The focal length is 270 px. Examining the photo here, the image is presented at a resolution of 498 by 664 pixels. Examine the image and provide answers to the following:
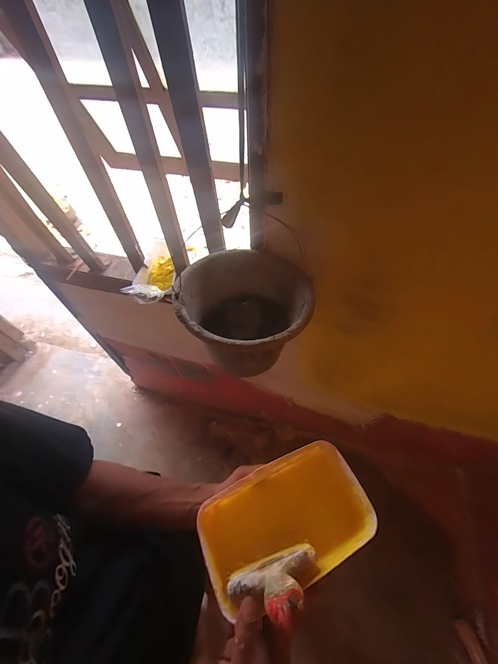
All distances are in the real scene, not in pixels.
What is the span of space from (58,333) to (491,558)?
256.6 cm

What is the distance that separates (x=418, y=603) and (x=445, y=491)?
45.7 cm

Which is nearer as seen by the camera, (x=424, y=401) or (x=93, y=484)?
(x=93, y=484)

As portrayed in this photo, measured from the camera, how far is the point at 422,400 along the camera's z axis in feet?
3.04

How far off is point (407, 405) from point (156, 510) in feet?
3.00

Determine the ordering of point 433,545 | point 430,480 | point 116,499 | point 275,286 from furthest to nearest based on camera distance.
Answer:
point 430,480
point 433,545
point 275,286
point 116,499

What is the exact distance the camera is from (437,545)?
3.919 feet

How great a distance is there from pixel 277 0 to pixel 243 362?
0.47 metres

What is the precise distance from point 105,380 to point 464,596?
6.324 ft

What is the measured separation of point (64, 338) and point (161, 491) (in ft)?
6.07

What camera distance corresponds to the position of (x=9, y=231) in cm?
74.3

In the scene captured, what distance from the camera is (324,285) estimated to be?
650 mm

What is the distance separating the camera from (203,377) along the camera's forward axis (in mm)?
1220

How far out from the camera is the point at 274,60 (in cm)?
33.1

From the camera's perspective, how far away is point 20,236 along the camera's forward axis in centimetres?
75.5

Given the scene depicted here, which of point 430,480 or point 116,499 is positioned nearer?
point 116,499

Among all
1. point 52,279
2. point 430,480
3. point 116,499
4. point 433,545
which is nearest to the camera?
point 116,499

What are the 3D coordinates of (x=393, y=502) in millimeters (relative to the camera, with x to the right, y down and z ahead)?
(751, 883, 1401)

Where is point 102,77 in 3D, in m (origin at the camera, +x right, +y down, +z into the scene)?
(-0.390, -0.675, 0.717)

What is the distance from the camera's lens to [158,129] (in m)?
0.85

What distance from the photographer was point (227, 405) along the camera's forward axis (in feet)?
4.84

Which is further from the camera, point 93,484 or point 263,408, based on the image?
point 263,408

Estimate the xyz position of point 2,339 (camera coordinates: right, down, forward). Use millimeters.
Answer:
(-1401, 44, 1530)
